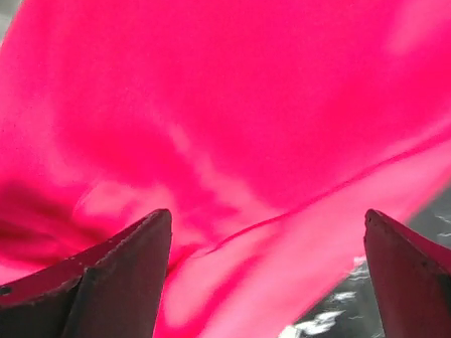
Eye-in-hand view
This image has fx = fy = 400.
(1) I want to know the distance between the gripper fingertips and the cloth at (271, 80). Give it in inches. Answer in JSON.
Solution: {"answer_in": 2.4}
